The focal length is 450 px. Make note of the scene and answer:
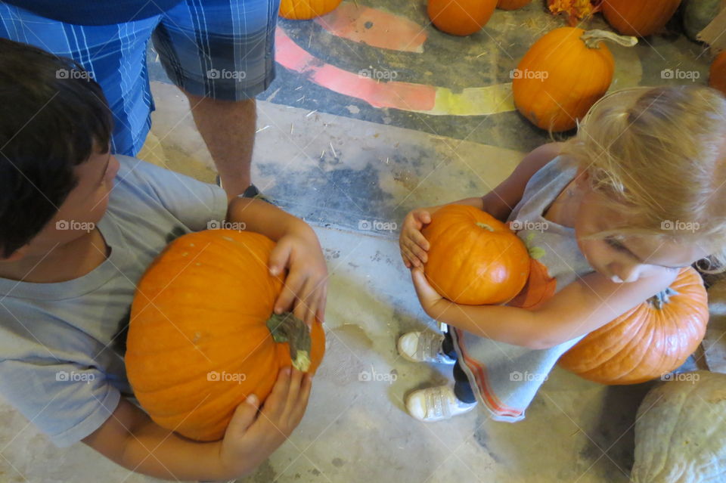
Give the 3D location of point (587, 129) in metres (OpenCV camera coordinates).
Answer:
(0.51, -0.25, 1.02)

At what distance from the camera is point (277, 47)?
2.39m

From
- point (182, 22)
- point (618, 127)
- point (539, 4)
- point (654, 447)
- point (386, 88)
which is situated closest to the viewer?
point (618, 127)

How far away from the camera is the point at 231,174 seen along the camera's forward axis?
171 centimetres

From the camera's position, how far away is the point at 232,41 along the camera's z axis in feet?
4.07

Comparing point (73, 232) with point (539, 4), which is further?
point (539, 4)

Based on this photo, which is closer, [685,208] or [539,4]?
[685,208]

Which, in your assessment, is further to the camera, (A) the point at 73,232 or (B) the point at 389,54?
(B) the point at 389,54

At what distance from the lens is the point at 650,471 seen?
1458 millimetres

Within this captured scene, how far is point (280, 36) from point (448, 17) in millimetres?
909

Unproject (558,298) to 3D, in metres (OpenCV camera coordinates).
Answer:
(0.48, 0.14, 1.12)

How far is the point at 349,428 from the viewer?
5.23 ft

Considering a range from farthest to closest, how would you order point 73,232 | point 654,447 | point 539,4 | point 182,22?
point 539,4 > point 654,447 > point 182,22 > point 73,232

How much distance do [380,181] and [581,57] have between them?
1.07m

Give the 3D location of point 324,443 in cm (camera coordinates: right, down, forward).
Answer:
(-13, 70, 156)

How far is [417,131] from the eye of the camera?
2.22 meters

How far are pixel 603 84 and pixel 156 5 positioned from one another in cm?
191

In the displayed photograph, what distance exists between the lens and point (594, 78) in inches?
81.3

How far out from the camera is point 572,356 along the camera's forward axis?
152 centimetres

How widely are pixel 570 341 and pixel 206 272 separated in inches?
37.6

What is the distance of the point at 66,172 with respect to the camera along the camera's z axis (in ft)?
2.21

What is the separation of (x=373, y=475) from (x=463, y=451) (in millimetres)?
327

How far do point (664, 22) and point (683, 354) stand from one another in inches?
80.9
